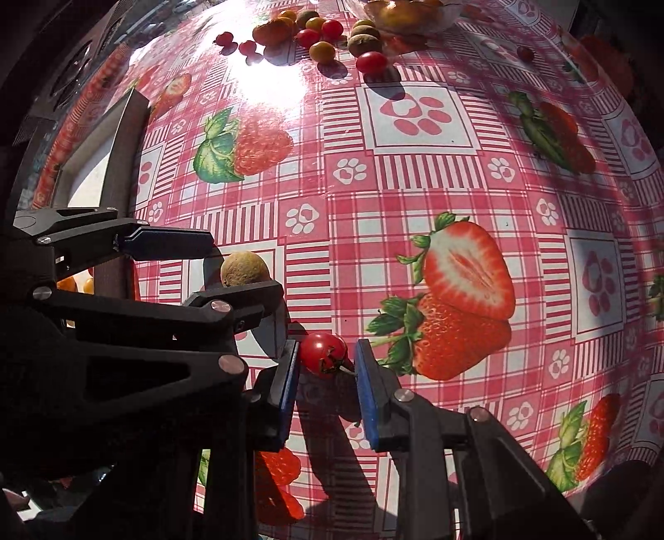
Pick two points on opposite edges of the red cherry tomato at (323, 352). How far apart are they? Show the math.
Physical size ≈ 2.0 cm
Endpoints: (318, 331), (329, 373)
Size in the image = √((329 - 318)² + (373 - 331)²) = 43 px
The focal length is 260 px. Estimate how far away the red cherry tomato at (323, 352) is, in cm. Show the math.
Depth = focal length · physical size / size in the image = 260 · 2.0 / 43 = 12.1 cm
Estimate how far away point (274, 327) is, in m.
0.14
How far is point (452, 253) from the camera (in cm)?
12.5
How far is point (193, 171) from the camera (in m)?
0.17
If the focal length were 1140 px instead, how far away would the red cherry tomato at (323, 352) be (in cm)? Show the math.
Depth = focal length · physical size / size in the image = 1140 · 2.0 / 43 = 53.0 cm
